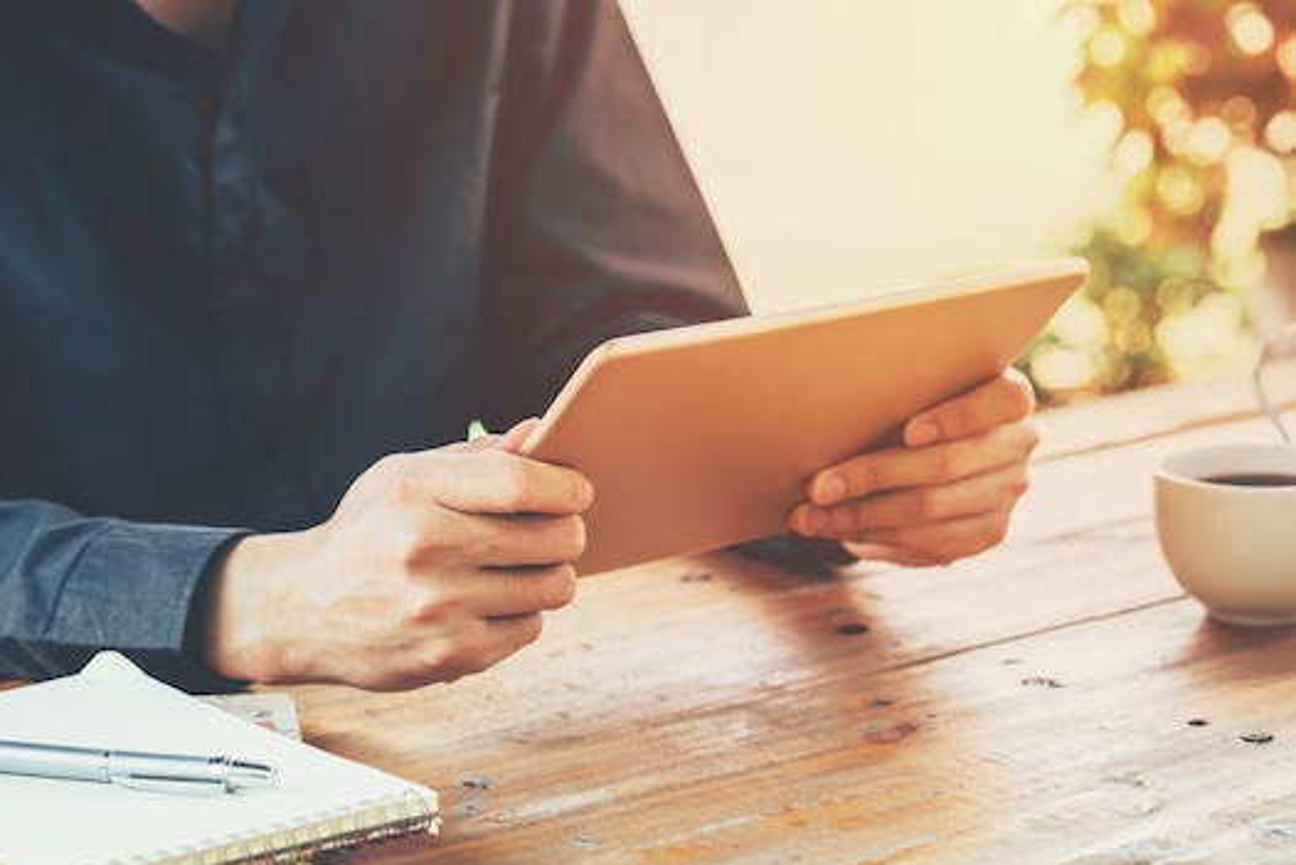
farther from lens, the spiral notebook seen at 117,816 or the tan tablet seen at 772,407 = the tan tablet
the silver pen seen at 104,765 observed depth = 108.8 centimetres
